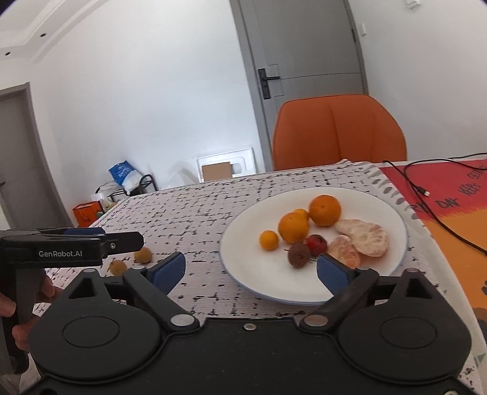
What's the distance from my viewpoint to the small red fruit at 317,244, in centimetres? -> Around 23.7 cm
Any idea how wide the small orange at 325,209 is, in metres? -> Around 0.042 m
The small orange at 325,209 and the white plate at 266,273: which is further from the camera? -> The small orange
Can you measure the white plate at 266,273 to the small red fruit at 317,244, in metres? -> Around 0.063 m
